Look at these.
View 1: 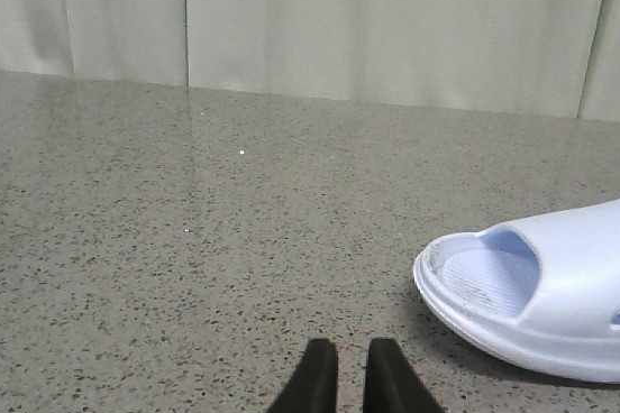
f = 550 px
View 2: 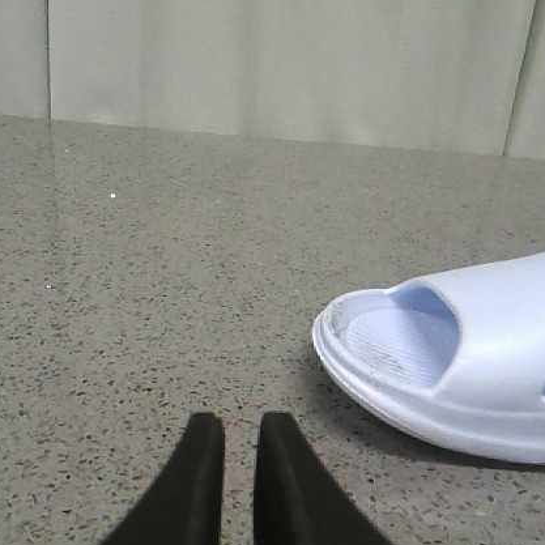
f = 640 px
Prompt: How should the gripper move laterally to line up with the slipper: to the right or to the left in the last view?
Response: right

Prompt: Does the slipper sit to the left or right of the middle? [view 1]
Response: right

